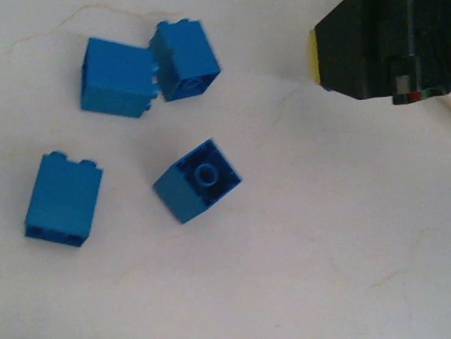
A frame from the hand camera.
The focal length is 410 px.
To end up at the blue lego @ x=61, y=210, should the blue brick @ x=200, y=178 be nudged left or right?
a. left
b. right
a
Is the blue lego @ x=61, y=210 too wide for a 1 centimetre grip?
a. No
b. Yes
b
